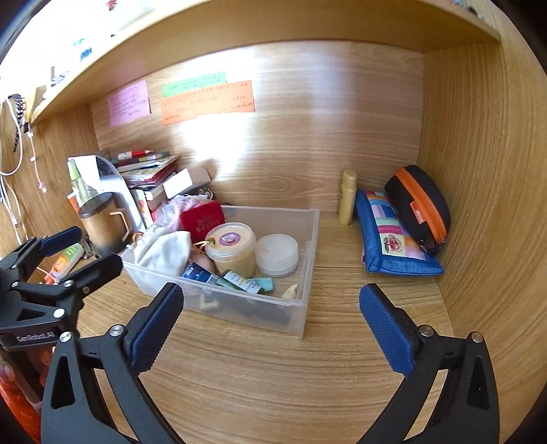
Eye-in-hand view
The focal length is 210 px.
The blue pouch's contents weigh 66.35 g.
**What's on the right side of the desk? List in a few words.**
Yellow bottle, blue pouch, black case

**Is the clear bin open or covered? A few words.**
Open, no lid

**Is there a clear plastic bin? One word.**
Yes

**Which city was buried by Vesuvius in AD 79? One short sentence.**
Pompeii was buried by the eruption of Vesuvius.

**I'd like the distance from the camera to the surface at (342, 209).**
380 mm

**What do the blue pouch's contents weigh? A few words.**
66.35 g

**Tell which is farther away: the blue pouch located at (393, 239) or the yellow bottle located at (347, 198).**
the yellow bottle

**Between the black case located at (419, 208) and the surface at (279, 143), which is nearer the lens?**
the black case located at (419, 208)

